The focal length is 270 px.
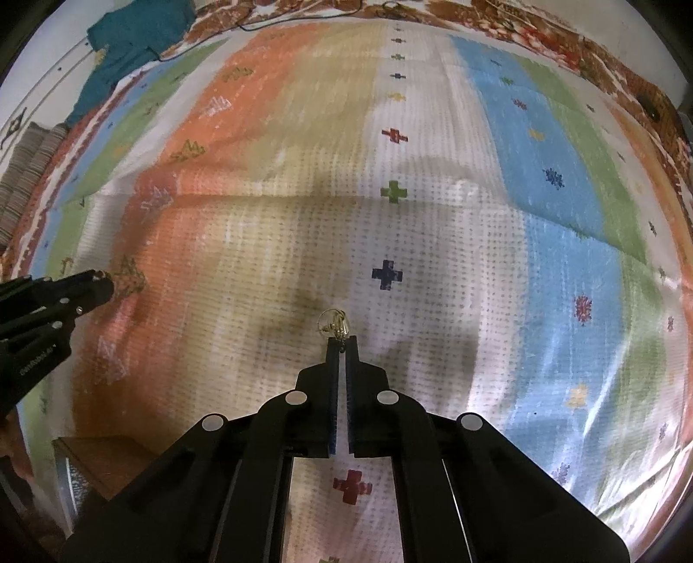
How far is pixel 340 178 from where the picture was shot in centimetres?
16.4

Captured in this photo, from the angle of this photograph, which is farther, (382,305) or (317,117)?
(317,117)

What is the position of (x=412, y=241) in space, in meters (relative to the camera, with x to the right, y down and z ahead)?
(0.037, -0.023, 0.146)

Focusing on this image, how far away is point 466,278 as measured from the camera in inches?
5.38

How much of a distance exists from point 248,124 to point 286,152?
0.064 metres

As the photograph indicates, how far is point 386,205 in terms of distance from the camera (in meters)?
0.154

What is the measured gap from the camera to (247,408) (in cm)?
12.6

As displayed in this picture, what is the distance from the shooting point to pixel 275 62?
235mm

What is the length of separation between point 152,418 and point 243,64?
15.46 inches

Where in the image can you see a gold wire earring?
[333, 323]

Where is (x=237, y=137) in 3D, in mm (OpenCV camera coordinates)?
(-94, -126, 191)

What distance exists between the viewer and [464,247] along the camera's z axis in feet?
0.465

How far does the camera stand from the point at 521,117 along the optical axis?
0.613ft

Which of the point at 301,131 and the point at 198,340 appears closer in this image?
the point at 198,340

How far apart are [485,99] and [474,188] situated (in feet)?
0.483

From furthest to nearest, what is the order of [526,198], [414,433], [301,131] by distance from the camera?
1. [301,131]
2. [526,198]
3. [414,433]

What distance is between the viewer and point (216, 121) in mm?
203

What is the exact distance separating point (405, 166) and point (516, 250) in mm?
90
